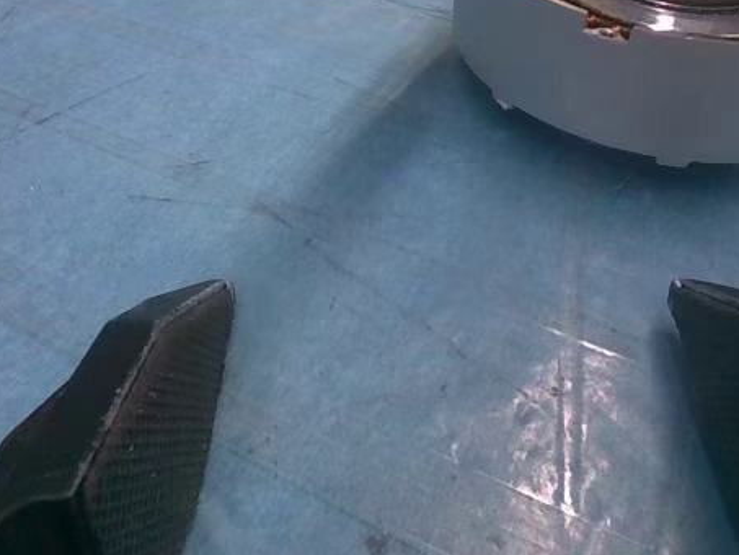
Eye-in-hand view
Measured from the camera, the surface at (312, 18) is 0.17 meters away.
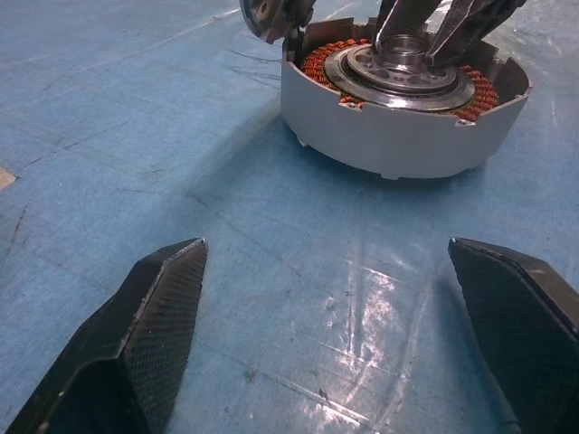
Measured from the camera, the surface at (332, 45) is 0.16 meters away.
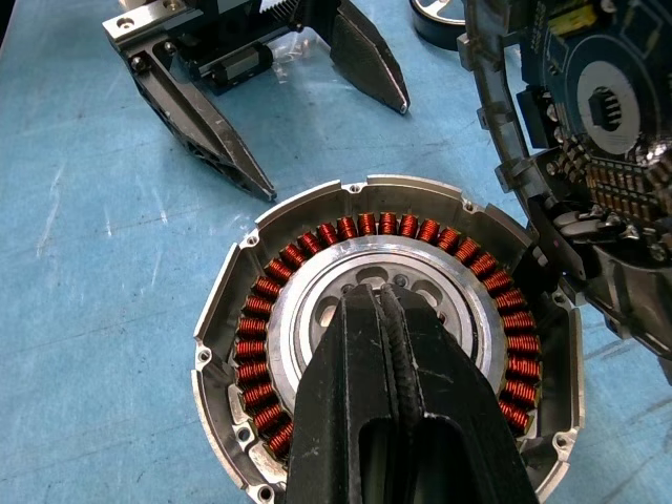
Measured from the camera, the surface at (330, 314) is 0.12 meters away.
